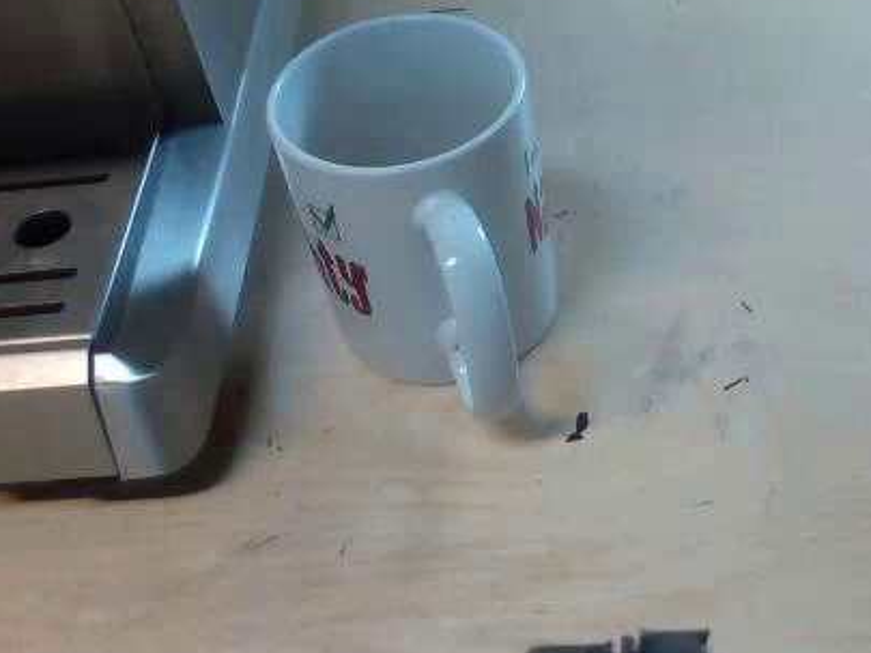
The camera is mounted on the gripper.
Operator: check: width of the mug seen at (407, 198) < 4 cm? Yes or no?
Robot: no
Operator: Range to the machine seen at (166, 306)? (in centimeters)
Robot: around 41.8 cm
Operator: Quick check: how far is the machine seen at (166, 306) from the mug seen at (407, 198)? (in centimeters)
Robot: around 8.9 cm
